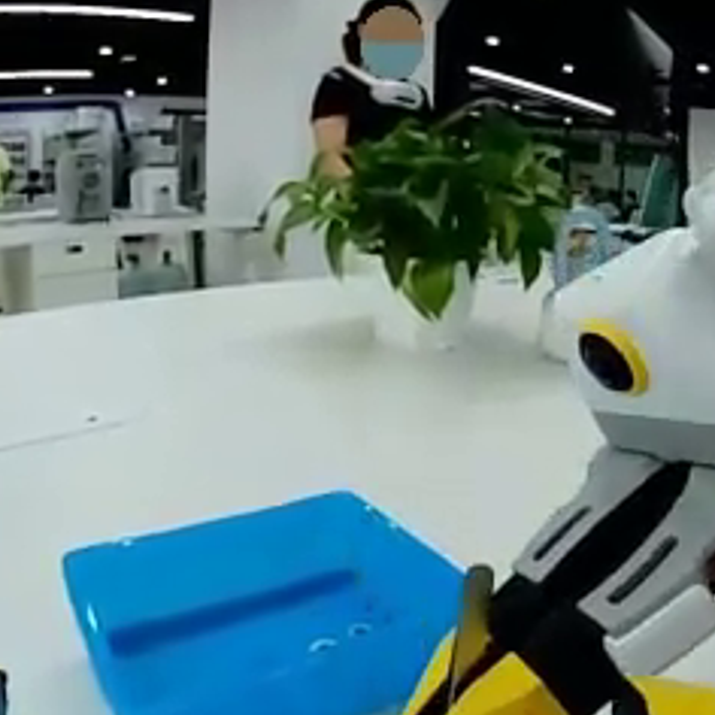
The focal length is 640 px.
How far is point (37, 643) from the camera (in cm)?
29.0
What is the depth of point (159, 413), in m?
0.611
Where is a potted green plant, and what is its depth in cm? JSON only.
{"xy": [452, 192], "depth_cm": 71.4}
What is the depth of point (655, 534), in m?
0.166
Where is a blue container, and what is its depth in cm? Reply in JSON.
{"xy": [243, 631], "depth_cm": 31.2}
